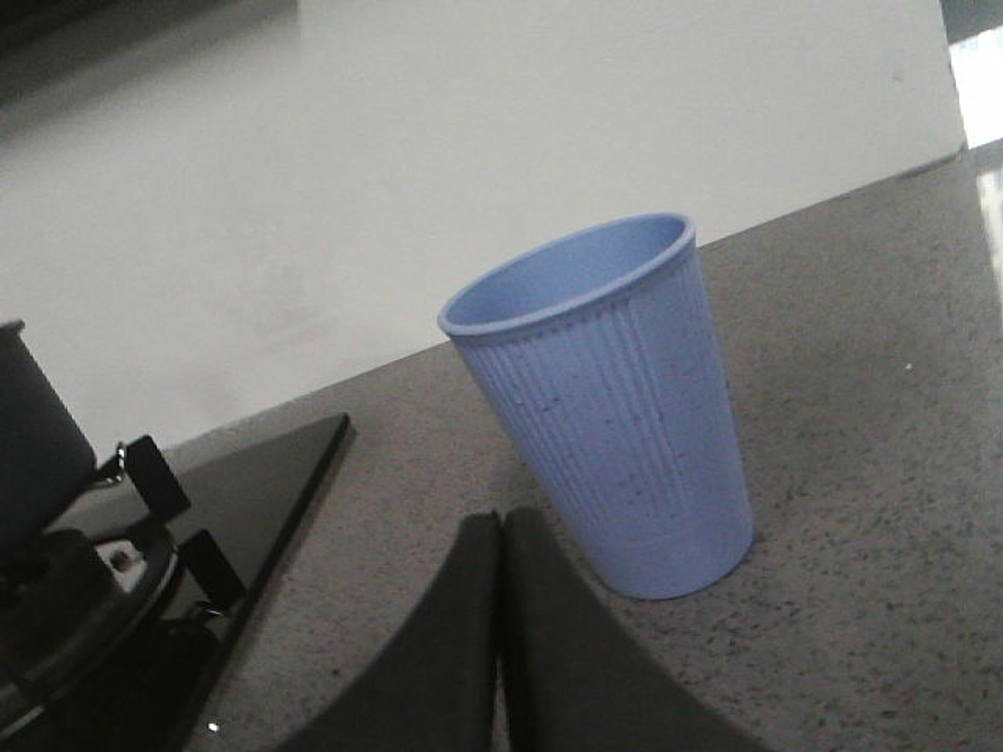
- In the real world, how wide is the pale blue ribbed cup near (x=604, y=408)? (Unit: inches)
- 2.5 inches
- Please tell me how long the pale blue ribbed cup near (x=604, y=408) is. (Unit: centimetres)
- 12.1 centimetres
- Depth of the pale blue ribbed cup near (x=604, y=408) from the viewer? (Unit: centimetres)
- 20.5 centimetres
